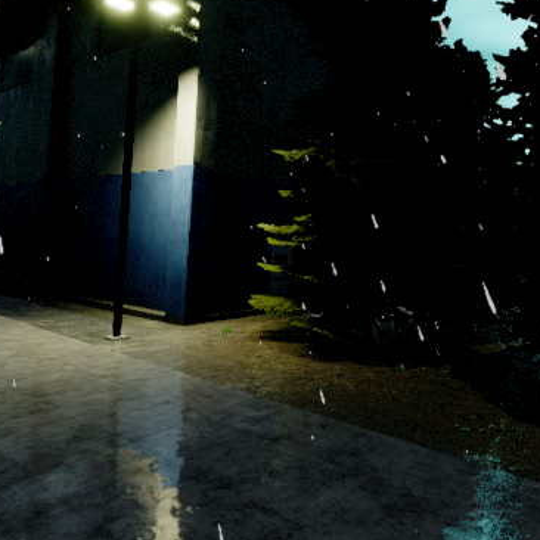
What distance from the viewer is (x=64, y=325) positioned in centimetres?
1557

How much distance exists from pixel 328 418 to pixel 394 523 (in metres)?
2.75

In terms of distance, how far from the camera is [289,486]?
5617 millimetres

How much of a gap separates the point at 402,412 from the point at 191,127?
36.9ft

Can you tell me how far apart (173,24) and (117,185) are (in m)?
6.58

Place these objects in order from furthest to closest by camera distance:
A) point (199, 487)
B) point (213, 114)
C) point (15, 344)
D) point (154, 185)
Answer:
1. point (154, 185)
2. point (213, 114)
3. point (15, 344)
4. point (199, 487)

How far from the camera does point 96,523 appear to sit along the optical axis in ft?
16.3

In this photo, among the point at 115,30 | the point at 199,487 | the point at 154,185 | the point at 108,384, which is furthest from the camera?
the point at 115,30

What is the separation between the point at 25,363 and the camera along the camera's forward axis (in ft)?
34.2

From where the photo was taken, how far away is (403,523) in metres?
4.91

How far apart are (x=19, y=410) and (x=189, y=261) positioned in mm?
8400

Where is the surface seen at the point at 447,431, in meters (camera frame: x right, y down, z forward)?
(2.82, 2.48, 7.55)

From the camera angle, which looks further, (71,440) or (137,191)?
(137,191)

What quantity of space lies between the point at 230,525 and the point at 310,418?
115 inches

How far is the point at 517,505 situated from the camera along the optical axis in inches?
205

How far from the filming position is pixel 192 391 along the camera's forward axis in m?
8.82

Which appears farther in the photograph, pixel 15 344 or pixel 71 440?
pixel 15 344

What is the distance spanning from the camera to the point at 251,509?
16.9 feet

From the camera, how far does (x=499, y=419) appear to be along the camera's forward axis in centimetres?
806

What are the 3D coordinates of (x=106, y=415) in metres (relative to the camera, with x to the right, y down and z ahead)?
(-2.40, 2.11, 7.67)

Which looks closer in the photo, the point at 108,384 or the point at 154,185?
the point at 108,384

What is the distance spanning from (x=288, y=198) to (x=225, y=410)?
21.4 ft

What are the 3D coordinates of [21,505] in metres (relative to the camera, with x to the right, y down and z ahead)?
(-2.43, 2.28, 5.26)
